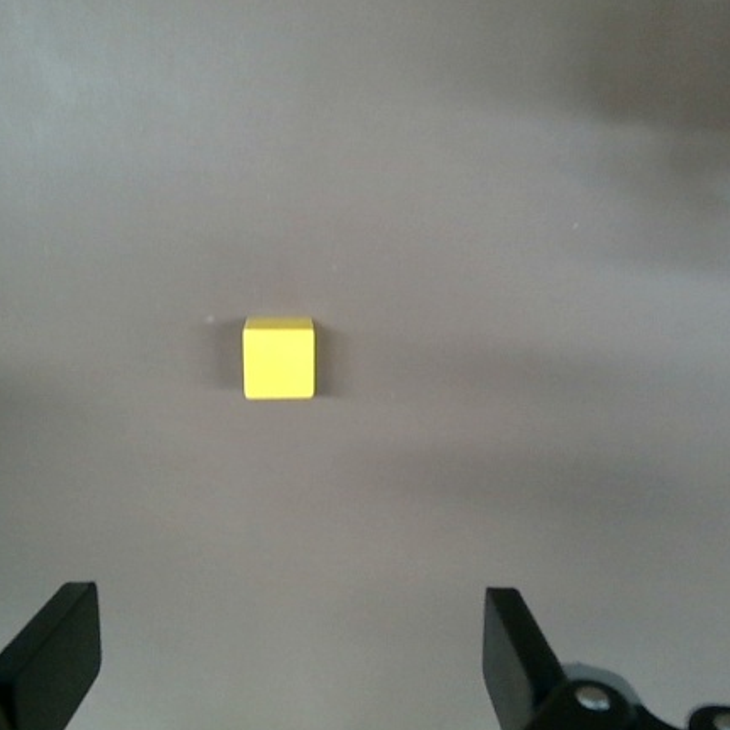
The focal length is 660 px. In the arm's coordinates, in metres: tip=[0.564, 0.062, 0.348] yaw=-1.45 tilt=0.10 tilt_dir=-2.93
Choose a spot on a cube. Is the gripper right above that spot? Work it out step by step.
Cube: pixel (278, 361)
Going straight down, the gripper lands at: (318, 343)
Offset right in the picture ≈ -0.028 m
Offset up in the picture ≈ -0.004 m
Picture right, in the arm's axes = (cos(yaw), sin(yaw)) = (cos(-1.45), sin(-1.45)) = (0.121, -0.993)
Picture up, in the arm's axes = (-sin(yaw), cos(yaw)) = (0.993, 0.121)
Move = offset right × picture right + offset up × picture up = -0.028 × (0.121, -0.993) + (-0.004) × (0.993, 0.121) = (-0.007, 0.027) m
New position = tip + move = (0.564, 0.062) + (-0.007, 0.027) = (0.557, 0.089) m
Length of the move = √((-0.007)² + 0.027²) = 0.028 m
Lined up (within 0.02 m)? 0.028 ≥ 0.02, so no
